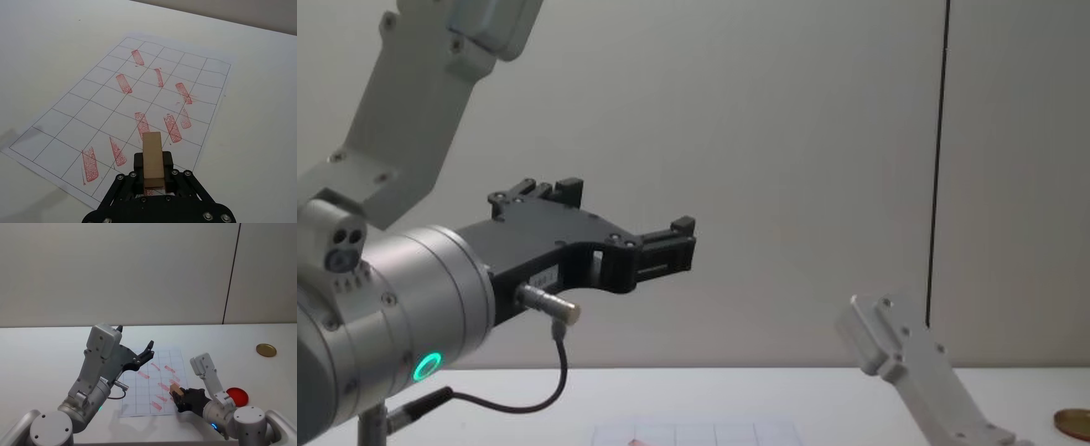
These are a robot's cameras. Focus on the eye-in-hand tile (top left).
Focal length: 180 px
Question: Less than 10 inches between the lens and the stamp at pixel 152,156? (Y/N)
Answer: Y

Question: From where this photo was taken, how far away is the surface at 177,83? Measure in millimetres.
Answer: Approx. 268 millimetres

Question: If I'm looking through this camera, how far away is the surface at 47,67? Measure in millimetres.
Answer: Approx. 301 millimetres

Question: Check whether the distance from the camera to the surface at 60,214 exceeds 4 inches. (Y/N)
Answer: Y

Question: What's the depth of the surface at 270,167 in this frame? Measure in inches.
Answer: Approx. 7.9 inches

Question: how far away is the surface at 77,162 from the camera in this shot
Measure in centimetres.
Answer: Approx. 21.9 centimetres

